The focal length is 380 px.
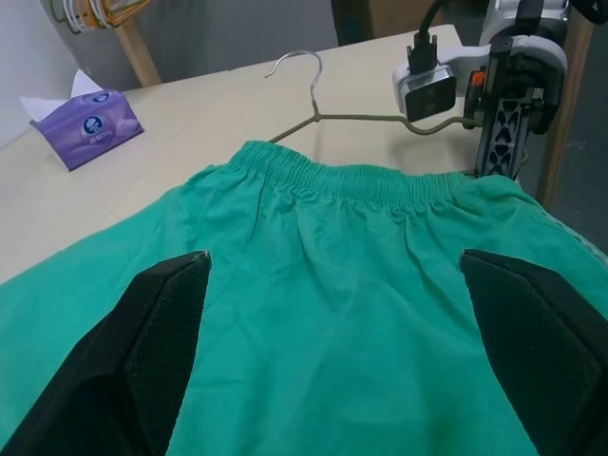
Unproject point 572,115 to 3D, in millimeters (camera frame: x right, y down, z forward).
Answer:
(534, -226, 732)

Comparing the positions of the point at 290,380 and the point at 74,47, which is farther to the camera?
the point at 74,47

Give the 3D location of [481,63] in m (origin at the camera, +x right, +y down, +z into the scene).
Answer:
(0.126, -0.118, 0.262)

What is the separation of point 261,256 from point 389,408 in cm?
12.4

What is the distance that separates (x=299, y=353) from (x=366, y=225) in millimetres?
96

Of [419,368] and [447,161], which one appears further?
[447,161]

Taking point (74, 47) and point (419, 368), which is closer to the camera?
point (419, 368)

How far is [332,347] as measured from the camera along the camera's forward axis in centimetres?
18.3

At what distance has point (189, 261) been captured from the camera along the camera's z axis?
91 millimetres

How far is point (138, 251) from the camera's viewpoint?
28.7 cm

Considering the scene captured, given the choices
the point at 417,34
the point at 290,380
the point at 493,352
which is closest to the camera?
the point at 493,352

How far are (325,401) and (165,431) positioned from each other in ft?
0.342

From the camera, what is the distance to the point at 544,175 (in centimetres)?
84.3

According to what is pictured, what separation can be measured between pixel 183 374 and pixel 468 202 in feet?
0.650

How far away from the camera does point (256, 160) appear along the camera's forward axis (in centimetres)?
30.7

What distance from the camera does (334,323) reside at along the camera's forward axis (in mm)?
193

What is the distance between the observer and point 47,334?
24.3 cm

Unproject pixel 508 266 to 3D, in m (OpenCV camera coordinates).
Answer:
(0.046, 0.008, 0.083)

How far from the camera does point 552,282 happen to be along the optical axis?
7.4cm

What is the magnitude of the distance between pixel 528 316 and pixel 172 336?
72 millimetres

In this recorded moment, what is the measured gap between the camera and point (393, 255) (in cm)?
22.0

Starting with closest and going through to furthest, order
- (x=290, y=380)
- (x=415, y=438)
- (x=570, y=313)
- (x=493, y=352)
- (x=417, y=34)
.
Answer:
1. (x=570, y=313)
2. (x=493, y=352)
3. (x=415, y=438)
4. (x=290, y=380)
5. (x=417, y=34)

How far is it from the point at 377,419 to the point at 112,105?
54.2 cm
